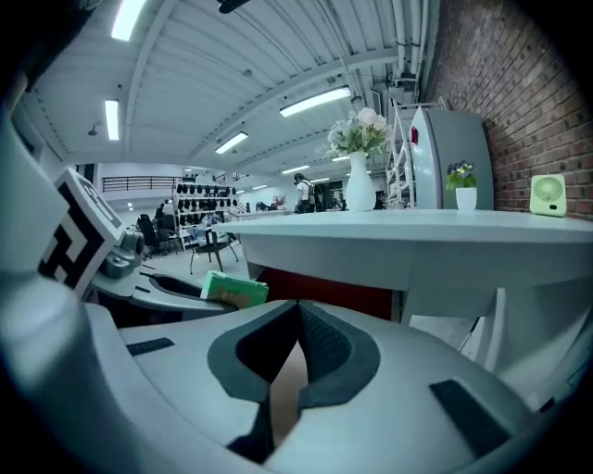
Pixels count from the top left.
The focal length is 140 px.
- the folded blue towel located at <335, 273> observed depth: No folded blue towel visible.
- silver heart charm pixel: Not in view.
